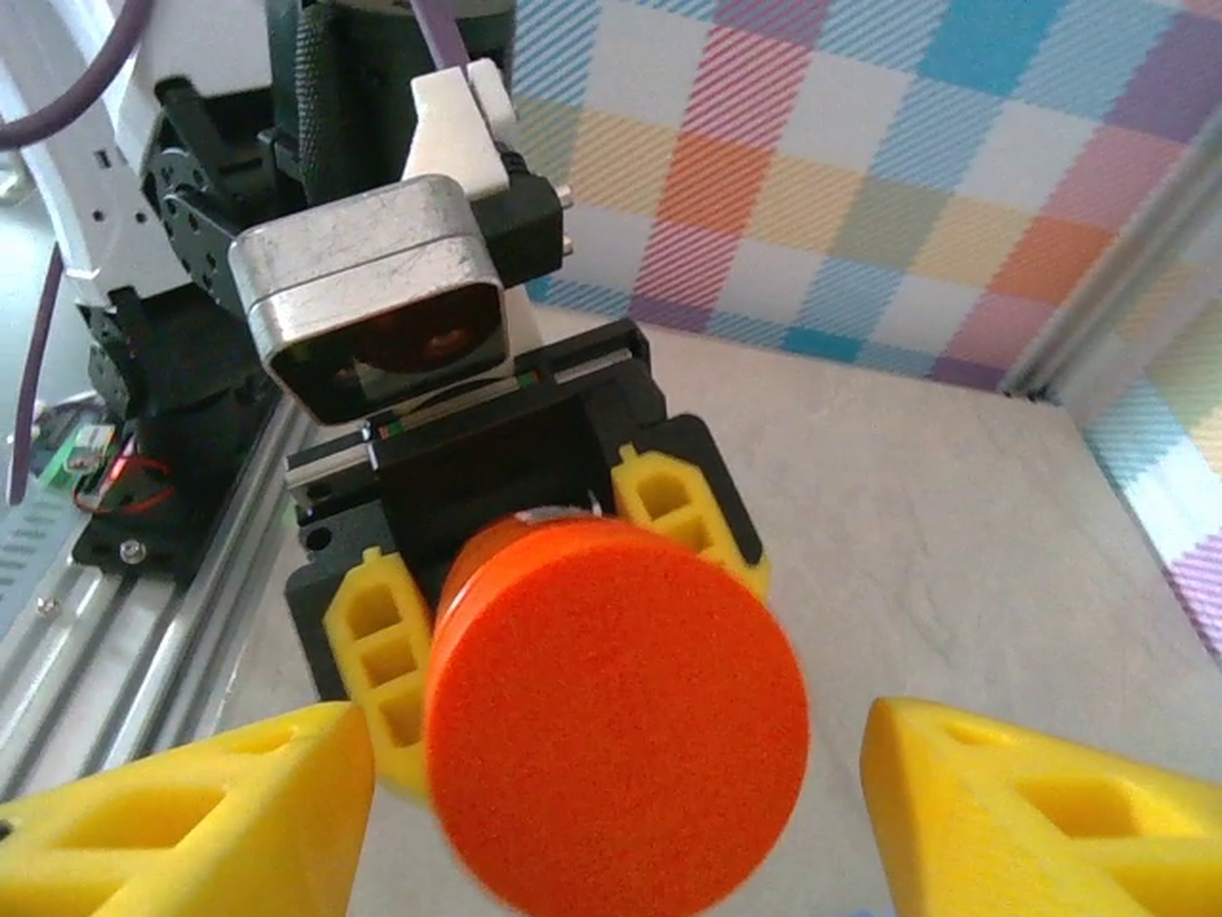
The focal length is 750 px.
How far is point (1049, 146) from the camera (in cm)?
65.1
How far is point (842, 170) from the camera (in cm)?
67.4
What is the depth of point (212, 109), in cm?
25.5
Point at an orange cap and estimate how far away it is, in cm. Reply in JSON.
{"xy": [617, 725], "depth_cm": 8.8}
